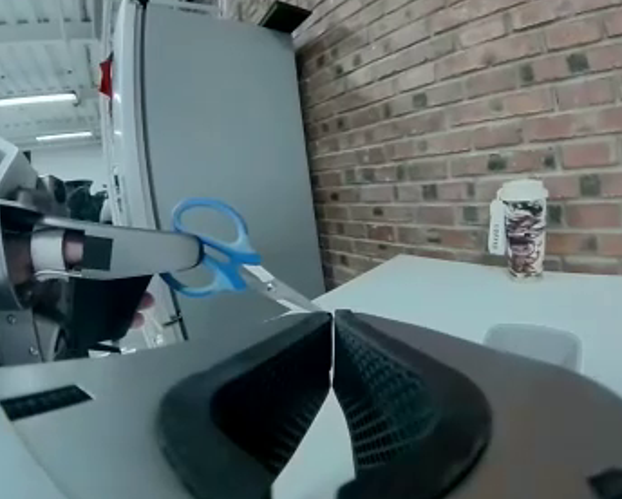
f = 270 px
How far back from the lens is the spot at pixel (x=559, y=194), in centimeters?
40.2 centimeters
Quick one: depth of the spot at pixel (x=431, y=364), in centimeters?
6.8 centimeters
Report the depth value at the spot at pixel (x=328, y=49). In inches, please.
28.4 inches
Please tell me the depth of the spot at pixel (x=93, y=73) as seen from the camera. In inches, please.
107.8 inches
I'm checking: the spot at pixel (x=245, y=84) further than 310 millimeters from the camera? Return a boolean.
True
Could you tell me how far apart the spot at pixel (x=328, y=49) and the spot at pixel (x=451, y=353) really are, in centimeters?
92.9 centimeters
